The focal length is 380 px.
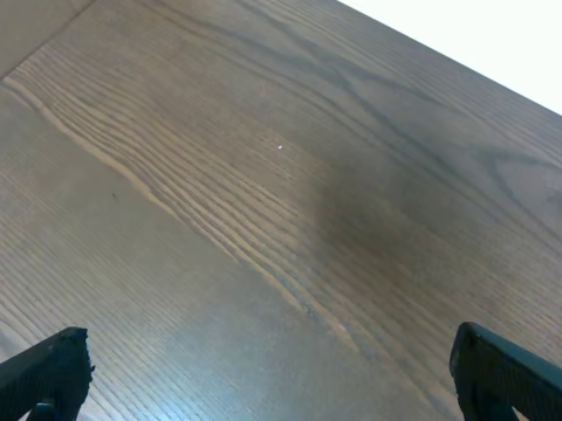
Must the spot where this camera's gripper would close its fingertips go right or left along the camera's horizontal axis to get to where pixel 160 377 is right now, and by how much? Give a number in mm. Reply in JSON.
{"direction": "left", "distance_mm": 104}

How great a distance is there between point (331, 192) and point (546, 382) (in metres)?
0.35

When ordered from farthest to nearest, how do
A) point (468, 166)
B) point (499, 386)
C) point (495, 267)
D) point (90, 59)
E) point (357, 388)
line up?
point (90, 59) → point (468, 166) → point (495, 267) → point (357, 388) → point (499, 386)

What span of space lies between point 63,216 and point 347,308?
30.6 centimetres

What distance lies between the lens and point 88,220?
0.39 metres

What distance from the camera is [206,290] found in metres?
0.37

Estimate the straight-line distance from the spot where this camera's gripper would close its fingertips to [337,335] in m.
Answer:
0.28

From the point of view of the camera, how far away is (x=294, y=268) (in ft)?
1.24

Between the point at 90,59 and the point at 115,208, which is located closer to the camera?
the point at 115,208

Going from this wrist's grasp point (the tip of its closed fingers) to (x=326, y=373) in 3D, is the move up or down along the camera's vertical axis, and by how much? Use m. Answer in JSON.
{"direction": "down", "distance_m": 0.114}

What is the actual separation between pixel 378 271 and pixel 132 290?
0.24 metres

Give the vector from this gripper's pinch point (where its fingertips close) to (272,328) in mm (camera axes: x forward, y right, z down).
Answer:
(263, -3, 77)

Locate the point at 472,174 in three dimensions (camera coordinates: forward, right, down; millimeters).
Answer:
(422, 207, -39)

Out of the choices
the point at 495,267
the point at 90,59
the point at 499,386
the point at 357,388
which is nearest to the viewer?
the point at 499,386

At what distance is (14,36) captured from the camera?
0.47 m

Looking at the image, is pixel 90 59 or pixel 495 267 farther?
pixel 90 59

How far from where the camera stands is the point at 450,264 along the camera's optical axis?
1.265ft

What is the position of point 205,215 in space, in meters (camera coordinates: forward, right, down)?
(0.395, -0.080, 0.005)

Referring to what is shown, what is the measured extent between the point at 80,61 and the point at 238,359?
1.329ft

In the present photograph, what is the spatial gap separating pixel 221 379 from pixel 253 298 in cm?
7.7

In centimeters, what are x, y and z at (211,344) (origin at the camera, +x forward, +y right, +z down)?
(35.0, -6.5, 12.5)

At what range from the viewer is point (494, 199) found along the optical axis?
1.354ft

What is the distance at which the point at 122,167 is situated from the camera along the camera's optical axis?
0.41m

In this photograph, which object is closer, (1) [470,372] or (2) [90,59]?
(1) [470,372]

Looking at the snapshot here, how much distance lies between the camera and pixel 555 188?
1.374ft

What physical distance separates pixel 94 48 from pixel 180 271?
317mm

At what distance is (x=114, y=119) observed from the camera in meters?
0.43
